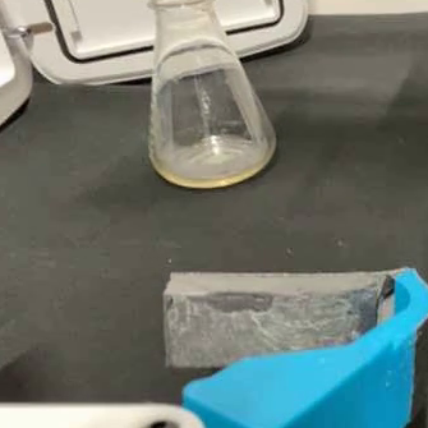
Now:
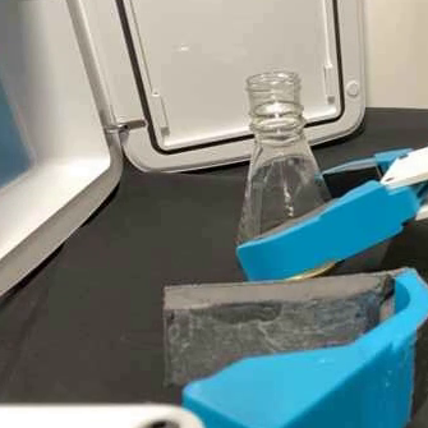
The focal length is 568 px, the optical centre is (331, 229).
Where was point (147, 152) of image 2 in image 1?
[58, 61]
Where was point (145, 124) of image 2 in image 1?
[51, 28]
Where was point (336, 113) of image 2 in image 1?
[274, 16]
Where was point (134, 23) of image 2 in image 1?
out of view
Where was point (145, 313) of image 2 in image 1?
[41, 230]
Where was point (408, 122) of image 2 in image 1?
[356, 27]
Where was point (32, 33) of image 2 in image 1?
out of view
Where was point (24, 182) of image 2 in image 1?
out of view
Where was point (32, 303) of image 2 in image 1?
out of view
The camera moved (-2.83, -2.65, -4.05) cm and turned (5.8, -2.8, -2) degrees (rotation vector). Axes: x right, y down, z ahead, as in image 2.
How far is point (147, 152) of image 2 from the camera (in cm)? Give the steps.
Same point in image 1: (58, 61)
Lens distortion: too large to triangulate
Depth by eye ≈ 59.2 cm
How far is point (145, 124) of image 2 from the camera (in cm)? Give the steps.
Same point in image 1: (51, 28)
Lens distortion: too large to triangulate
Depth by eye ≈ 58.2 cm
